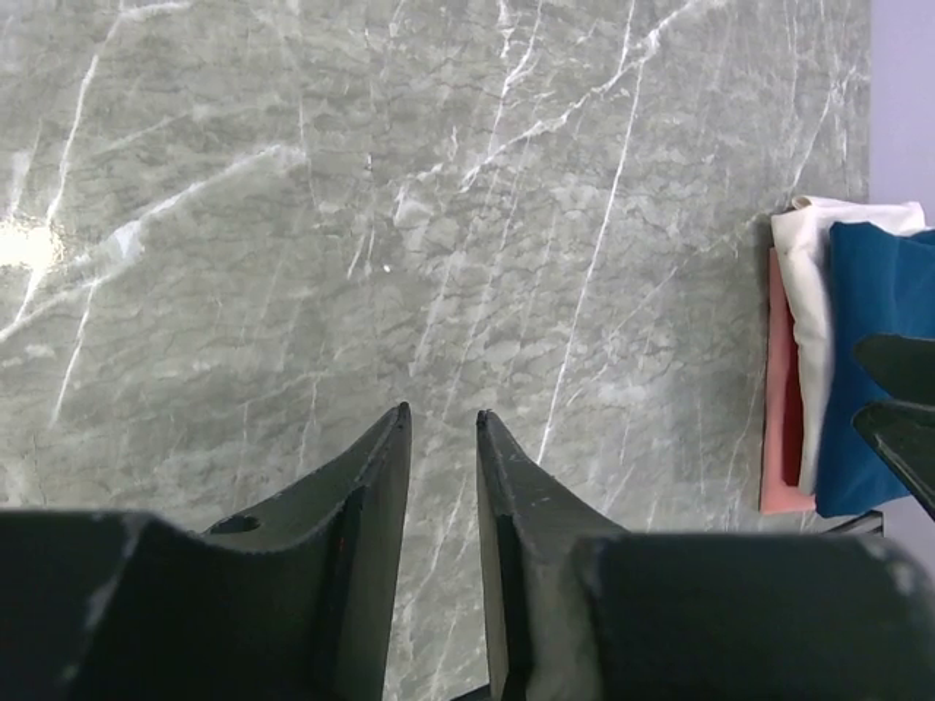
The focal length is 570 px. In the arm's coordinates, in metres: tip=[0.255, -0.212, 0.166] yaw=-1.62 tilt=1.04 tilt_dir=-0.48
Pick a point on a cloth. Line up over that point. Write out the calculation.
Cloth: pixel (799, 230)
Going straight down, the gripper lands at: (269, 393)
Offset right in the picture ≈ 0.400 m
Offset up in the picture ≈ 0.128 m
Picture right, in the arm's axes = (cos(yaw), sin(yaw)) = (cos(-1.62), sin(-1.62)) = (-0.049, -0.999)
Picture up, in the arm's axes = (-sin(yaw), cos(yaw)) = (0.999, -0.049)
Move = offset right × picture right + offset up × picture up = 0.400 × (-0.049, -0.999) + 0.128 × (0.999, -0.049) = (0.108, -0.406) m
Target = tip + move = (0.255, -0.212) + (0.108, -0.406) = (0.363, -0.618) m
Length of the move = √(0.108² + (-0.406)²) = 0.420 m
Lined up before moving (within 0.02 m)? 0.420 ≥ 0.02, so no
